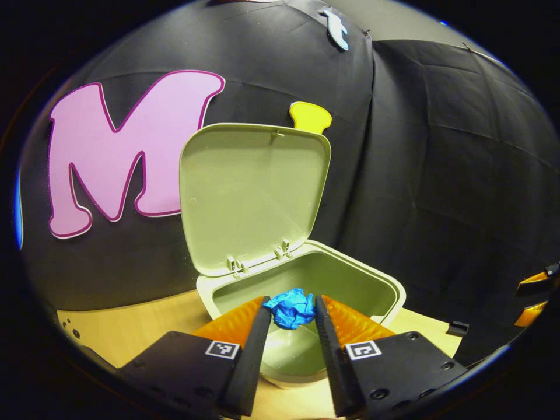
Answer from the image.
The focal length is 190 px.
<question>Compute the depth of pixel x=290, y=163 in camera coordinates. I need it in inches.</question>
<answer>Approx. 8.3 in</answer>
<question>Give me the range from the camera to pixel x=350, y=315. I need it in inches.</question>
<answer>Approx. 3.6 in</answer>
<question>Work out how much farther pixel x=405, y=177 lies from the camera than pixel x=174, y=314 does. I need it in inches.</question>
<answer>Approx. 8.9 in</answer>
